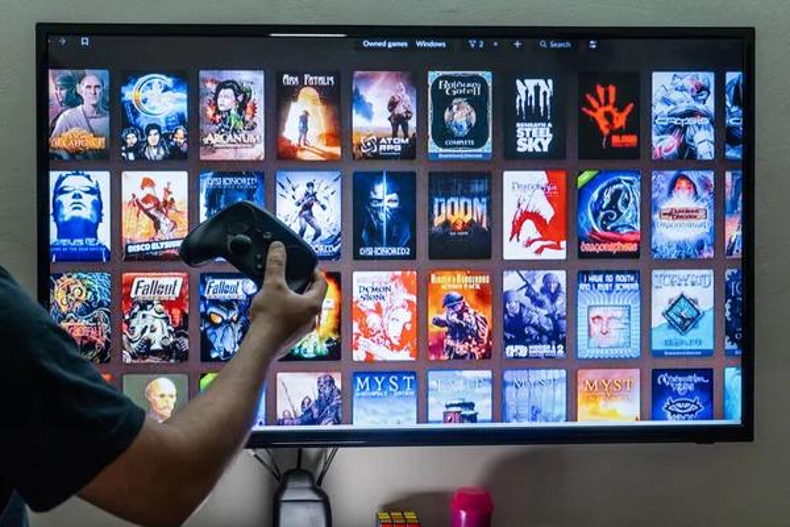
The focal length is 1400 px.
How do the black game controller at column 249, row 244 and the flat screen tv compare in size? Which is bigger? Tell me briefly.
The flat screen tv, I'd say.

